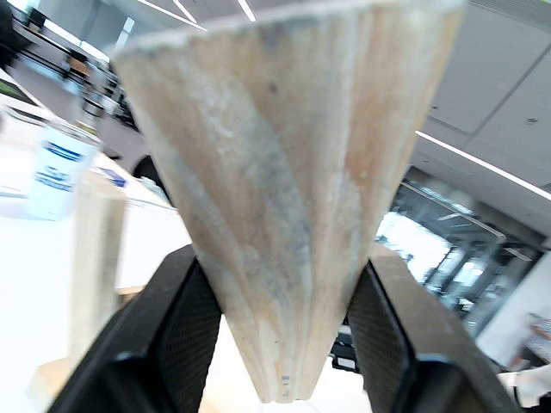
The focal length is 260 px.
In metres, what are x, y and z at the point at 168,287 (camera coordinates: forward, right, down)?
(0.061, -0.026, 0.015)

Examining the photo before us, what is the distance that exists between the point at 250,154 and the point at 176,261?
3.8 centimetres

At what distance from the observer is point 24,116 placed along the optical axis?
0.862 m

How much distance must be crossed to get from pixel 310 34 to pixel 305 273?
0.159 ft

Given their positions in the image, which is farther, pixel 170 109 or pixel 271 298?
pixel 271 298

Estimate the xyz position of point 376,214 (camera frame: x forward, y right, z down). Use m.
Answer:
(0.059, 0.022, -0.002)

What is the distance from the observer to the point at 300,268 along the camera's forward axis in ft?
0.212

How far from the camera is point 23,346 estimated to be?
0.274 m

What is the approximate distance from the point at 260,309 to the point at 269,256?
22 millimetres

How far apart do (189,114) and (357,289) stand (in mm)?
61

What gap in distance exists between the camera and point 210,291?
7.6cm

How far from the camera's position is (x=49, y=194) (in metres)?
0.466

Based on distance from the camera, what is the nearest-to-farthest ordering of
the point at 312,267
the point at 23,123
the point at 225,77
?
the point at 225,77
the point at 312,267
the point at 23,123

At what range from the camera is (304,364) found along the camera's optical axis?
0.102 meters

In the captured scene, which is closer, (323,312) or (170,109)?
(170,109)

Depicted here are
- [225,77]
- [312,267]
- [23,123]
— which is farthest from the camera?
[23,123]

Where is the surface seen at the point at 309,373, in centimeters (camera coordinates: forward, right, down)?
(11.0, 1.2, 6.3)

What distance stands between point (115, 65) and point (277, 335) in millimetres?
79

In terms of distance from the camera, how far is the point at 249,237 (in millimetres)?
60

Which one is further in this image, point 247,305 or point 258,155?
point 247,305

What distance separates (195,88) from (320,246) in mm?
41

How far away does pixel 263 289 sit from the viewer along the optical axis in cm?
7.0

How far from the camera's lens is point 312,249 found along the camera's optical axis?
0.061 metres
